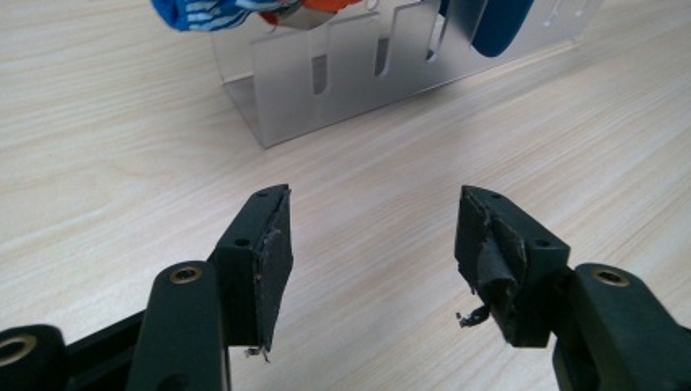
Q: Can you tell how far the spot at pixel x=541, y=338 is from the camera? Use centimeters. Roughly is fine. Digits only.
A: 8
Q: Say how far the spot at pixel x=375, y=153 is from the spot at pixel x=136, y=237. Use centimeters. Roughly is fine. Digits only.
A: 13
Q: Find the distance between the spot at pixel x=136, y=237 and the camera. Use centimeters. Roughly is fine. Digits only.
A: 16
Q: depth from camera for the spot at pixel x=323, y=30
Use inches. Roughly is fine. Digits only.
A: 6
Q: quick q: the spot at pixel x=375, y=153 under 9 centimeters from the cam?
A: No.
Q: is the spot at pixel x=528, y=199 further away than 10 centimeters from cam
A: Yes.
